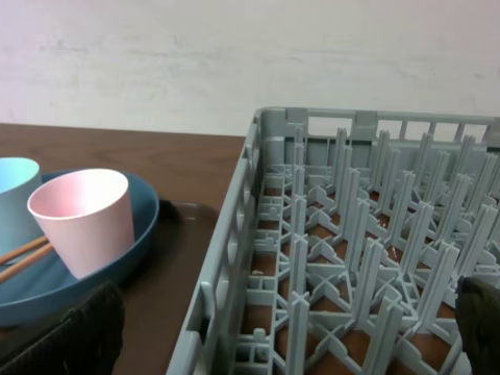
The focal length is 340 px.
Moving straight along its axis, the tool tip reaches the level of the blue plate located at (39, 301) after 10.9 centimetres.
To line the gripper up with the blue plate, it needs to move 17.3 centimetres left.
